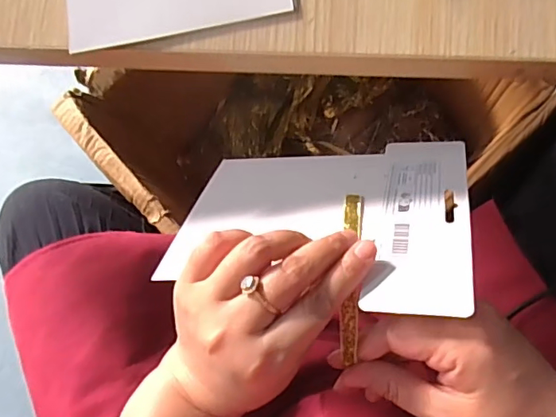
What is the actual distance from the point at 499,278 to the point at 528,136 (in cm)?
20.2

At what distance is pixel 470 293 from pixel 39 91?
3.573 ft

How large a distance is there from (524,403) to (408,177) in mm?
150

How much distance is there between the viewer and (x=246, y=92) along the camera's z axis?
990mm

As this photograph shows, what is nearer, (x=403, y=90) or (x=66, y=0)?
(x=66, y=0)

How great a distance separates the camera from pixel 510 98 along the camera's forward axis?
75.1 cm

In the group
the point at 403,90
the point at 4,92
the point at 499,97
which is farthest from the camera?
the point at 4,92

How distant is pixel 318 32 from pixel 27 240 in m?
0.345

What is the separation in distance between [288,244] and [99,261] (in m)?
0.263

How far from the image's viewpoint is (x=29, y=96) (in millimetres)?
1107

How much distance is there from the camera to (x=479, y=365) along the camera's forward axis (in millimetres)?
244

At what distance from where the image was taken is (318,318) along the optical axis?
25.4 centimetres

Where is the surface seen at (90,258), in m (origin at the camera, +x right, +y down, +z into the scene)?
(-0.167, 0.044, 0.469)

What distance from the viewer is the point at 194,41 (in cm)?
29.9

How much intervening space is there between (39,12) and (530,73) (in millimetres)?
290

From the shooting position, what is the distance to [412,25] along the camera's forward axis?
0.924ft

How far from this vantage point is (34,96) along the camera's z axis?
3.643 ft

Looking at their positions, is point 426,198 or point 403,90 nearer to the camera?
point 426,198

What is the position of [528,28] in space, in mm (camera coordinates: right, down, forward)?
(135, -97, 272)

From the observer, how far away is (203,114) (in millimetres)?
1002

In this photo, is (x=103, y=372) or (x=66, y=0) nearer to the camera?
(x=66, y=0)

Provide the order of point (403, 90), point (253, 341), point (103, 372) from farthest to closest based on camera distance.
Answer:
point (403, 90) > point (103, 372) > point (253, 341)

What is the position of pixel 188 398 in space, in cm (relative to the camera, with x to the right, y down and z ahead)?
(-5.0, 10.5, 28.9)
